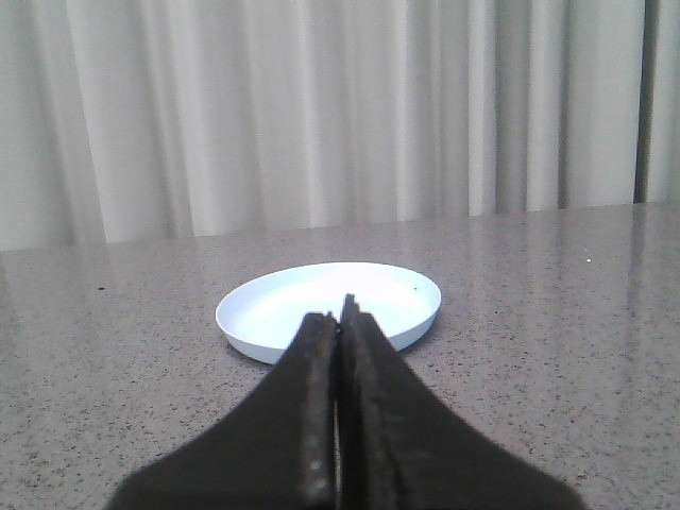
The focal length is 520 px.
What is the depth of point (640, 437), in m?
0.271
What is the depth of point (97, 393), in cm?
35.7
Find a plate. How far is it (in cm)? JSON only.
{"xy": [320, 304], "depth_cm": 48.1}
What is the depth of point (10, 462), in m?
0.290
